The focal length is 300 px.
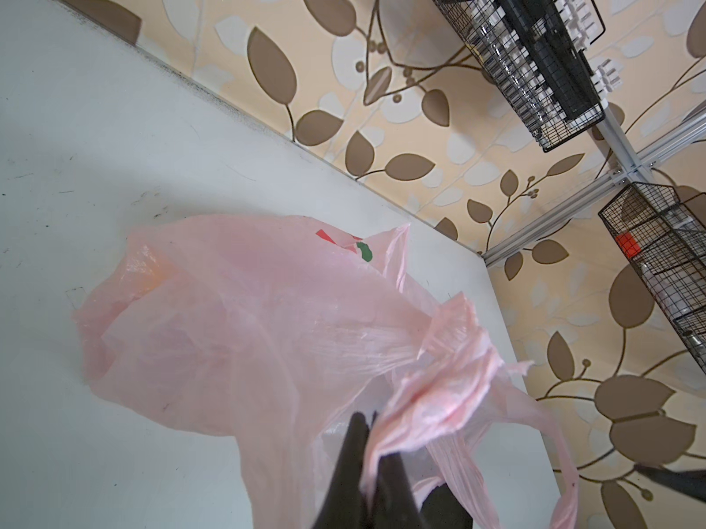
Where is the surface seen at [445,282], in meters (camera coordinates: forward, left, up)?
(0.688, -0.220, -0.041)

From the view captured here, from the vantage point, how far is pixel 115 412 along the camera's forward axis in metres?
0.264

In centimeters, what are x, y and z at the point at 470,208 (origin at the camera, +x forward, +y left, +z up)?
(78.6, -32.3, 14.2)

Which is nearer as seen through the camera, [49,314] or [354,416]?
[354,416]

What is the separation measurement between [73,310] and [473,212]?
31.44 inches

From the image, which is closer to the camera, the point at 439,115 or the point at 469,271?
the point at 439,115

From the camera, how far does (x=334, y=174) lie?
63.5 cm

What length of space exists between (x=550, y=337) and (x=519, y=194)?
1.168 feet

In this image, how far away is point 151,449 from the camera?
265 mm

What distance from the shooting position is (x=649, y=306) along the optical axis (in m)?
0.586

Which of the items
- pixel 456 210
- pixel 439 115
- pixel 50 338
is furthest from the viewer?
pixel 456 210

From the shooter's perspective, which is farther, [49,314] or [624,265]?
[624,265]

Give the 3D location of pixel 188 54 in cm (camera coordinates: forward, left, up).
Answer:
(51.4, 27.4, 32.9)

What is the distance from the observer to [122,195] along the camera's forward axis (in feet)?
1.173

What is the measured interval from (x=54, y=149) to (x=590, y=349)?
0.975m

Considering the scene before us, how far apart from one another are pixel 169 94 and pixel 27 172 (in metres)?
0.229

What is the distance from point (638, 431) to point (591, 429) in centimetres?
8.1

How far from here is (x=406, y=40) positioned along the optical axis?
0.496m

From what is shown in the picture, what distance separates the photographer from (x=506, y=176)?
709 millimetres

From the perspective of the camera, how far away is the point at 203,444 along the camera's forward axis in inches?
11.28

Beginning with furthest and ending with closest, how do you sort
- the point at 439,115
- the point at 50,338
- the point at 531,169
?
the point at 531,169
the point at 439,115
the point at 50,338

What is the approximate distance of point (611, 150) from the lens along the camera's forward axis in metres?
0.652

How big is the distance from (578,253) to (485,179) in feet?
1.028
